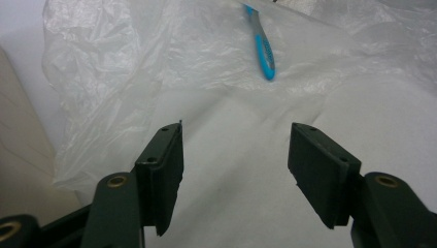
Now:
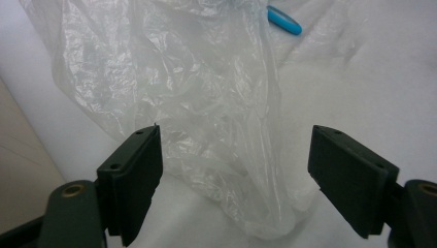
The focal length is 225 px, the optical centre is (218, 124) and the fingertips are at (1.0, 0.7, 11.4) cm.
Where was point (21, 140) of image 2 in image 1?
[36, 147]
